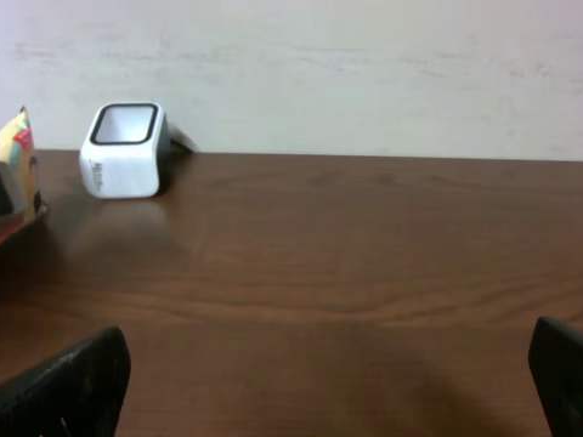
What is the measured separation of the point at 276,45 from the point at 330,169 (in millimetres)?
183

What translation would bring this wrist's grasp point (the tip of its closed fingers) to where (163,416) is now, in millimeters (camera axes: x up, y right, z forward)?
(-92, -88, 162)

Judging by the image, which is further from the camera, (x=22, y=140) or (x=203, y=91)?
(x=203, y=91)

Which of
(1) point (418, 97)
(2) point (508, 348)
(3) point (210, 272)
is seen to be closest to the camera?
(2) point (508, 348)

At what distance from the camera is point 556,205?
0.460 metres

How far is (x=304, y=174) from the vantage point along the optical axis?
1.806 feet

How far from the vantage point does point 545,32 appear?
49.4cm

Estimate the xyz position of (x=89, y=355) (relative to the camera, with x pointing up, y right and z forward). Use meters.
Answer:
(-0.028, -0.041, 0.083)

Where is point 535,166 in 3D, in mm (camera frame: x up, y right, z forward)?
(77, 362, 556)

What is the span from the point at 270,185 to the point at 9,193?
0.951ft

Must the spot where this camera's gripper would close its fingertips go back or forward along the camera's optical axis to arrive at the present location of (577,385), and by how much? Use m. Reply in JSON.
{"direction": "back", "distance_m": 0.021}

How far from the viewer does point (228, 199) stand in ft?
1.623

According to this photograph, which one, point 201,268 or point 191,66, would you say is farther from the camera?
point 191,66

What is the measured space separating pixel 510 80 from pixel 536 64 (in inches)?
1.47

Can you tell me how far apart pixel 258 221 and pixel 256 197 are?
5.6cm

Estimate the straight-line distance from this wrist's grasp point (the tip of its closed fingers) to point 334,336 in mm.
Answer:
219

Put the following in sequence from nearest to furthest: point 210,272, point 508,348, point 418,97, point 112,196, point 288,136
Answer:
point 508,348, point 210,272, point 112,196, point 418,97, point 288,136

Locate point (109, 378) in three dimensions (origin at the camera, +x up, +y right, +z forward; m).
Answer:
(-0.034, -0.038, 0.086)

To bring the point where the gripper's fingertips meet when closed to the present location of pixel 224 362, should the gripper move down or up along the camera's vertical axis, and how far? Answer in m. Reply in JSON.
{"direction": "down", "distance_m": 0.070}

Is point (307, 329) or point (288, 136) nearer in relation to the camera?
point (307, 329)

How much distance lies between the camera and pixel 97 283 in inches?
14.54

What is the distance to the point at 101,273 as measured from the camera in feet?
1.250

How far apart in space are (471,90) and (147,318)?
503 mm

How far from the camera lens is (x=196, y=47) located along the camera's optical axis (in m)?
0.543

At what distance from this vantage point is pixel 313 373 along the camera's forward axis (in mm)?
278

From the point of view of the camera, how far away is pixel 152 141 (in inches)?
19.07

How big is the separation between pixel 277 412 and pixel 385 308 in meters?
0.124
